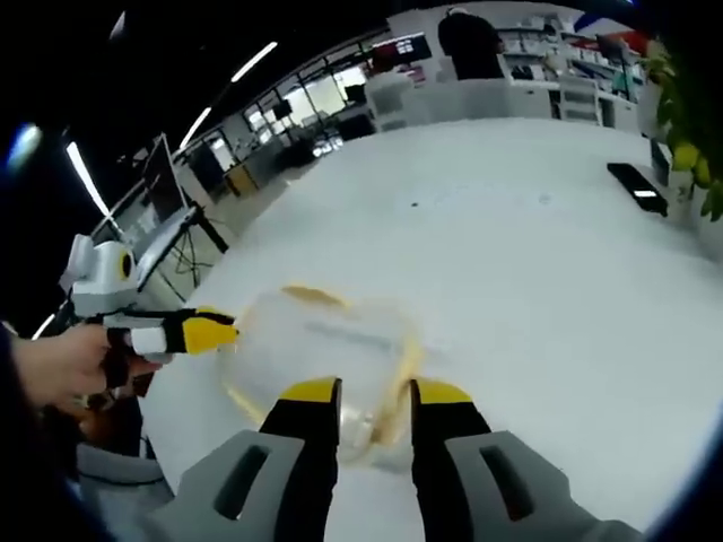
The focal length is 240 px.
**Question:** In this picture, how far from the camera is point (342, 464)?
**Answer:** ~5.9 inches

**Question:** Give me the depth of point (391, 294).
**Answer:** ~10.3 inches

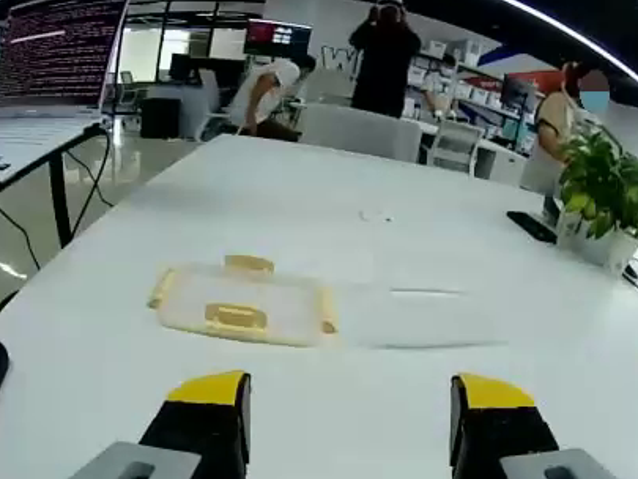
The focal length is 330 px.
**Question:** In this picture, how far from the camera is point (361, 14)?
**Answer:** ~177.3 inches

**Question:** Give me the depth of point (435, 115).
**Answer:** ~164.2 inches

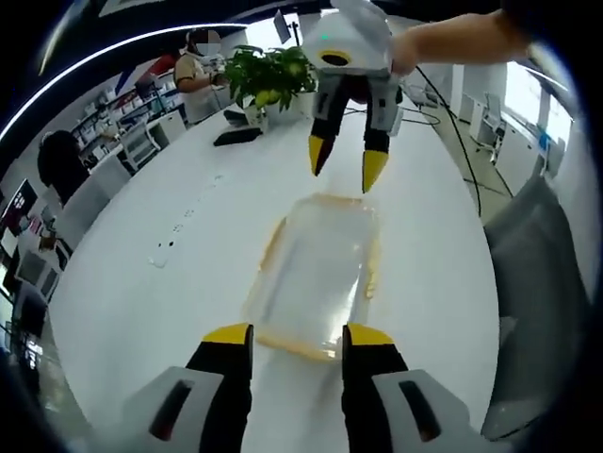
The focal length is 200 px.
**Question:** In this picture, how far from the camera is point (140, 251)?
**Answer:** ~13.0 inches

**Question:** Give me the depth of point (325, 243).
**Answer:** ~11.3 inches

